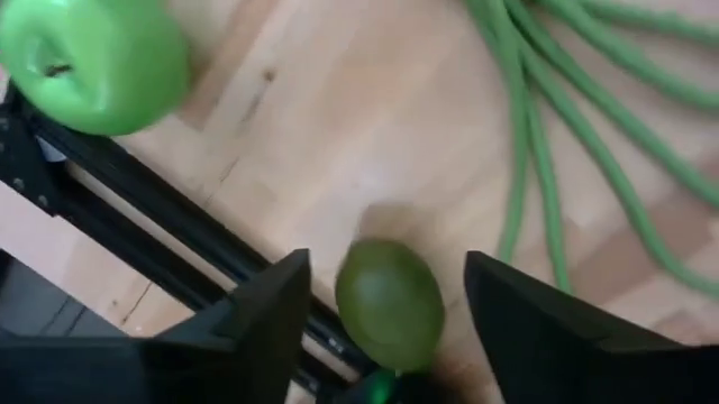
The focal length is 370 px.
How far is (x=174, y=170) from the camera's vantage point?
0.261 metres

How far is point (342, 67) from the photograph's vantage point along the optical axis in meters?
0.208

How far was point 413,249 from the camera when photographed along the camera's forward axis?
0.828 ft

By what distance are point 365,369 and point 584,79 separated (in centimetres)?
25.1

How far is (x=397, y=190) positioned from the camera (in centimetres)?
23.5

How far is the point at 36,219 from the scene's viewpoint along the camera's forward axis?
0.308 meters

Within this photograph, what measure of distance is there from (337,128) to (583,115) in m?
0.138

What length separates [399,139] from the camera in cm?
22.0

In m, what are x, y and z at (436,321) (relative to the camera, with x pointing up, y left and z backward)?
(-0.072, -0.046, -0.223)

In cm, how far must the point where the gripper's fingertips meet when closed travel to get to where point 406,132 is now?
12.5

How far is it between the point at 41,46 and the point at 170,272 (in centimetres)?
17.4

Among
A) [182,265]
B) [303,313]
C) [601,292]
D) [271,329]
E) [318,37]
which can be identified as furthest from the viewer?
[182,265]

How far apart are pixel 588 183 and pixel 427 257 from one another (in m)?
0.108

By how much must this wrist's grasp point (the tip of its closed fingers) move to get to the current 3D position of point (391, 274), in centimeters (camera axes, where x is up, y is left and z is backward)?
(-2.3, -0.8, -10.9)

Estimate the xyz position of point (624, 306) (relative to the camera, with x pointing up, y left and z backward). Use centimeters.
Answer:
(-6.8, -17.6, -24.1)

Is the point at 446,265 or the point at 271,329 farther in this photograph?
the point at 446,265

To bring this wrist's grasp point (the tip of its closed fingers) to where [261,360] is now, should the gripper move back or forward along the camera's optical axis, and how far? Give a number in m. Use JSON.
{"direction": "back", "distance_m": 0.043}

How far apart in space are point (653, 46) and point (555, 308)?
0.584ft

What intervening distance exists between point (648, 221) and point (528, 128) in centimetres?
9.2

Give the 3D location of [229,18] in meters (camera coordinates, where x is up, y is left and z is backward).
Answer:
(0.107, 0.076, -0.207)

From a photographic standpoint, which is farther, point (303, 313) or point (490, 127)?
point (490, 127)

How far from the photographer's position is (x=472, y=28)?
0.612 ft

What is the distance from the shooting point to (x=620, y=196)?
0.687ft

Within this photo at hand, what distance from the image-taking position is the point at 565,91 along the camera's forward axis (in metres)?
0.190

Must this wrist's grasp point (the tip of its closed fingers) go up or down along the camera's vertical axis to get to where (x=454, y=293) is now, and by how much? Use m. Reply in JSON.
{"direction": "down", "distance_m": 0.045}

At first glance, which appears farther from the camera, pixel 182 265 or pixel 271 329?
pixel 182 265

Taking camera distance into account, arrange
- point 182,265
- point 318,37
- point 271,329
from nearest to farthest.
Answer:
point 271,329
point 318,37
point 182,265
